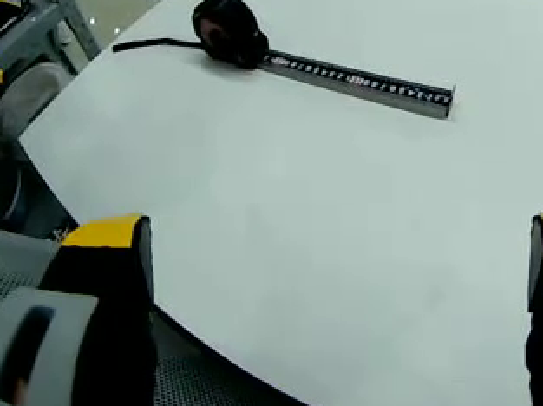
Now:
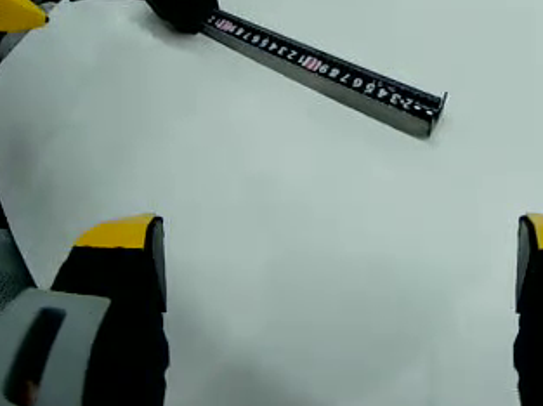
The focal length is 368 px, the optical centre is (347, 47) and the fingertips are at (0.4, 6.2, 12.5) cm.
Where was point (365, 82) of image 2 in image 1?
[397, 87]
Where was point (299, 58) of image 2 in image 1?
[346, 77]
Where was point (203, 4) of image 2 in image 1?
[259, 46]
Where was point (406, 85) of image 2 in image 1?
[427, 86]
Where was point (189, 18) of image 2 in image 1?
[251, 57]
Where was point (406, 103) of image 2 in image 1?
[429, 96]
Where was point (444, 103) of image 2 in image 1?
[454, 93]
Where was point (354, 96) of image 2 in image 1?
[391, 98]
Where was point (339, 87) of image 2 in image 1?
[379, 94]
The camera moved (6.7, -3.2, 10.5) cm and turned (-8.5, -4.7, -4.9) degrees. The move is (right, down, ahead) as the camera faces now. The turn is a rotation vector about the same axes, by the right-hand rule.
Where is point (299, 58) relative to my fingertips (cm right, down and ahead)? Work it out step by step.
Same point in image 1: (346, 77)
Lens distortion: small
Without the rotation = (346, 77) rotated by (8.5, 4.7, 4.9) degrees = (376, 23)
Shift in x = 376 - 299 = 77 px
Pixels from centre = 376 - 347 = 29 px
Depth = (focal length * move right - pixels from centre * move ahead) / shift = (368 * 6.7 - 29 * 10.5) / 77 = (2465.6 - 304.5) / 77 = 2161.1 / 77 = 28.1 cm
Right of the camera = (x - centre x) * depth / focal length = (299 - 347) * 28.1 / 368 = -3.7 cm
Down from the camera = (y - centre y) * depth / focal length = (58 - 47) * 28.1 / 368 = 0.8 cm
Offset = (right, down, depth) - fingertips = (-3.7, 0.8, 28.1) - (0.4, 6.2, 12.5) = (-4.1, -5.4, 15.6) cm
Between the fingers? no
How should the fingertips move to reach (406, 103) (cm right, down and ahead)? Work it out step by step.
Same point in image 1: (429, 96)
Lens distortion: small
Without the rotation = (429, 96) rotated by (8.5, 4.7, 4.9) degrees = (458, 50)
Shift in y = 50 - 103 = -53 px
Pixels from centre = 50 - 47 = 3 px
Depth = (focal length * move down - pixels from centre * move ahead) / shift = (368 * (-3.2) - 3 * 10.5) / (-53) = (-1177.6 - 31.5) / (-53) = -1209.1 / (-53) = 22.8 cm
Right of the camera = (x - centre x) * depth / focal length = (406 - 347) * 22.8 / 368 = 3.7 cm
Down from the camera = (y - centre y) * depth / focal length = (103 - 47) * 22.8 / 368 = 3.5 cm
Offset = (right, down, depth) - fingertips = (3.7, 3.5, 22.8) - (0.4, 6.2, 12.5) = (3.3, -2.7, 10.3) cm
Between the fingers? no
